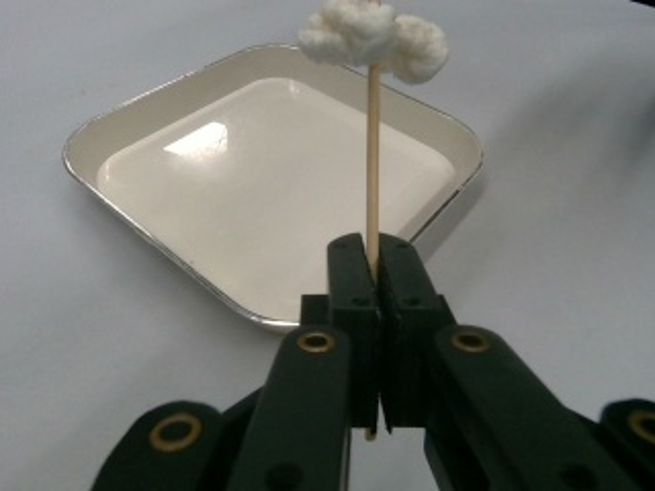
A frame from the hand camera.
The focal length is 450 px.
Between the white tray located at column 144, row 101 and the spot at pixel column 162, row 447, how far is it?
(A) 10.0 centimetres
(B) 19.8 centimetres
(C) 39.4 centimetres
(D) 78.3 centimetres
B
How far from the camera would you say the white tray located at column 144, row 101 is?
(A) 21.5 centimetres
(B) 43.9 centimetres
A
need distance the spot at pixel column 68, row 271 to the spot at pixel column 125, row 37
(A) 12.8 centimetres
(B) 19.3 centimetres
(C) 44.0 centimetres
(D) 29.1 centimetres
B
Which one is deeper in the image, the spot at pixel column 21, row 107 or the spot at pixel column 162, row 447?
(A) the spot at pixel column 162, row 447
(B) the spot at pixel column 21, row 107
B
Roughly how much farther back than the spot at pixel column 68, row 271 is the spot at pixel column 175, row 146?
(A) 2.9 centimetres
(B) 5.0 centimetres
B
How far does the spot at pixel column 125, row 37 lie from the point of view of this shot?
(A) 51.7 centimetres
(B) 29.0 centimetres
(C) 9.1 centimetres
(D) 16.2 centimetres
B
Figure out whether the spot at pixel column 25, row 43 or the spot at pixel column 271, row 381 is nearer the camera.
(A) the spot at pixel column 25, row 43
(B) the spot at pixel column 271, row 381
B
